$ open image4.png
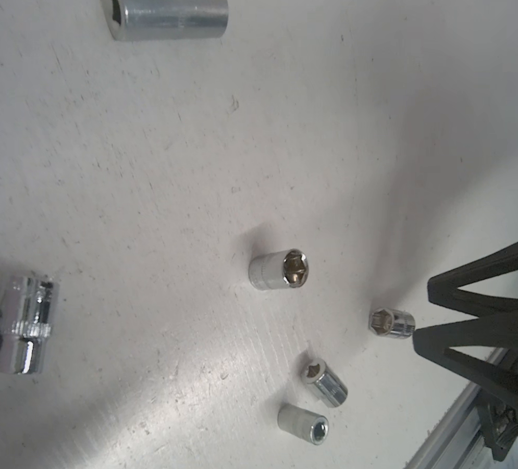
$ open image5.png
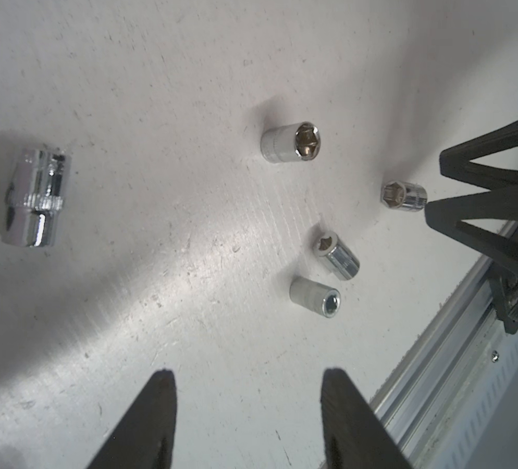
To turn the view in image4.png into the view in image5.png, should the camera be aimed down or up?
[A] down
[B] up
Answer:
[A] down
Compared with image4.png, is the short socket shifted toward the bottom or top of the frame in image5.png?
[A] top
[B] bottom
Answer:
[A] top
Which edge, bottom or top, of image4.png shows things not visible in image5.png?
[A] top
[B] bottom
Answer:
[A] top
